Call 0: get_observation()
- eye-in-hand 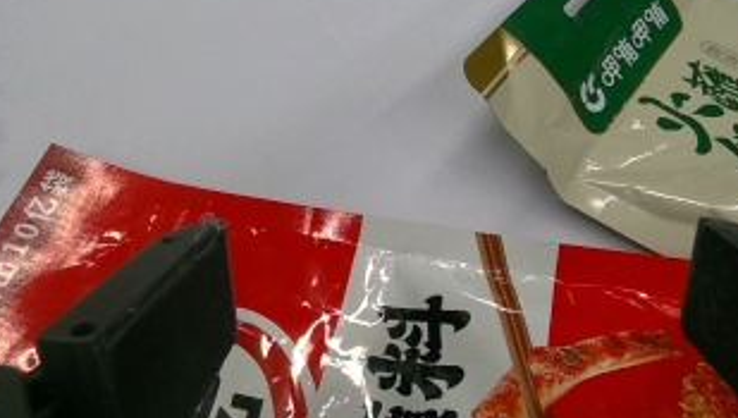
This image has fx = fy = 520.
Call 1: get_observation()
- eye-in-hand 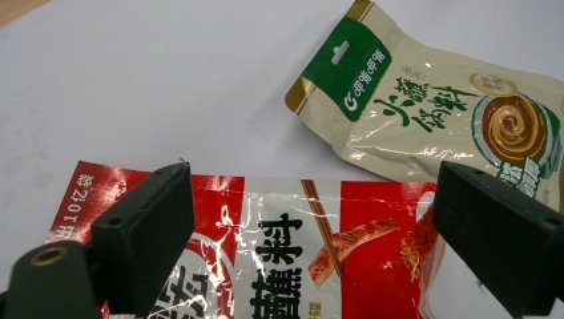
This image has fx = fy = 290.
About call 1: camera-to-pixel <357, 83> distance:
20.0 cm
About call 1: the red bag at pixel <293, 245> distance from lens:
15.6 cm
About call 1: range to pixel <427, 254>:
13.8 cm
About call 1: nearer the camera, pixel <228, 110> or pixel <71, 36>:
pixel <228, 110>
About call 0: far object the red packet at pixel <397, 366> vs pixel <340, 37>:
pixel <340, 37>
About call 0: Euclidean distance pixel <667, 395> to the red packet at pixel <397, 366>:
6.4 cm
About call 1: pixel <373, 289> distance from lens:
13.4 cm
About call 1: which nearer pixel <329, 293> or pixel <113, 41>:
pixel <329, 293>
